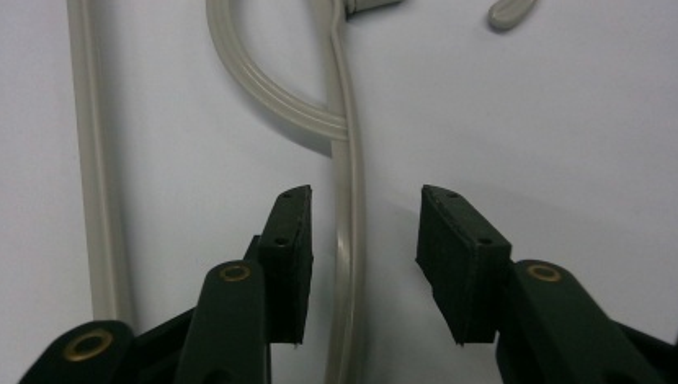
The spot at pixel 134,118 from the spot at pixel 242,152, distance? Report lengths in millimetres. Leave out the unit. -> 46
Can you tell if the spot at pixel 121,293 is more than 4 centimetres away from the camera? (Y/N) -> Y
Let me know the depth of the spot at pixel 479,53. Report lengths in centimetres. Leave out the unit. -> 13.7
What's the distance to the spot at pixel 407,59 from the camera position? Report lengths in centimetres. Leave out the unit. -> 13.7
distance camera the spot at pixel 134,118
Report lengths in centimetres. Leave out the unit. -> 13.6
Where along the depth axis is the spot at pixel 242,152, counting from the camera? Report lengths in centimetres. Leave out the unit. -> 12.9
